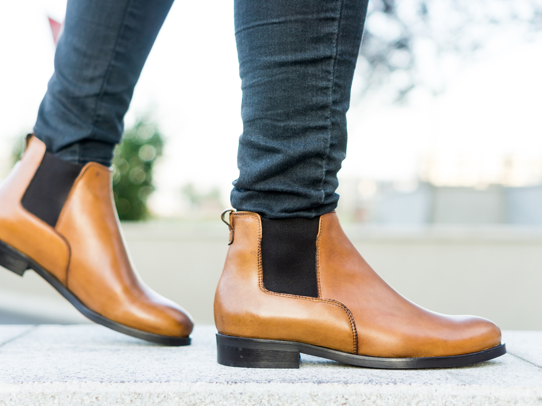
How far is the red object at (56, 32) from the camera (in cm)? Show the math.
Edges: (49, 17), (56, 44)
Physical span ≈ 11.4 cm
Apparent span = √((56 − 49)² + (44 − 17)²) = 28 px
Focal length ≈ 460 px
Depth = focal length × physical span ÷ apparent span = 460 × 11.4 ÷ 28 = 187.3 cm
